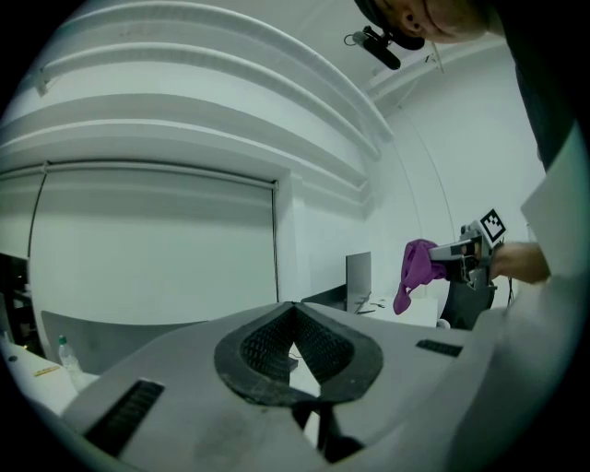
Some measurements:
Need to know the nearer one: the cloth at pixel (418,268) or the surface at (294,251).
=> The cloth at pixel (418,268)
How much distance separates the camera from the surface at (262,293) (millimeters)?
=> About 835mm
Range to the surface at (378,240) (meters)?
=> About 1.334m
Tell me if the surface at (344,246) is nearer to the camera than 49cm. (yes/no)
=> No
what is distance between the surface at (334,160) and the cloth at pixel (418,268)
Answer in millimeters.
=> About 1123mm
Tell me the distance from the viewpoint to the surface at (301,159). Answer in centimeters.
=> About 96.6cm
